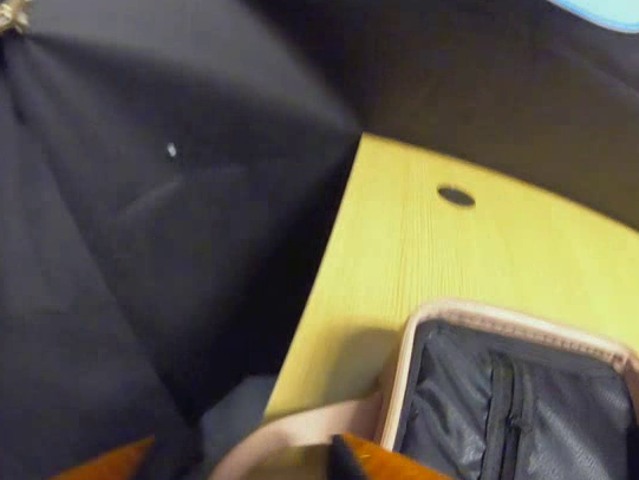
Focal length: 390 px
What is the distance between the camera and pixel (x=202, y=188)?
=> Depth: 493 millimeters.
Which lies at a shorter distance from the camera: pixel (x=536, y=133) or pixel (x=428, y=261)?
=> Pixel (x=428, y=261), by the look of it.
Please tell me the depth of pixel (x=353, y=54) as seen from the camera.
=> Estimated at 471 millimeters.
